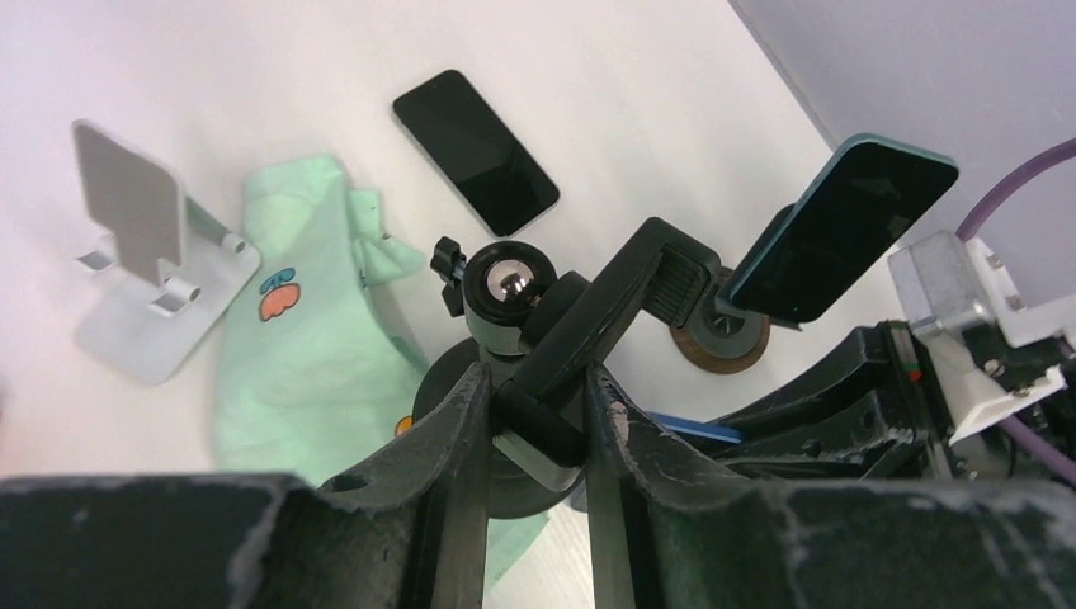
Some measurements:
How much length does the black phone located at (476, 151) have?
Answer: Around 5.7 inches.
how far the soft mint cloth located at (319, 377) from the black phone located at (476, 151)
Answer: Around 8.6 inches.
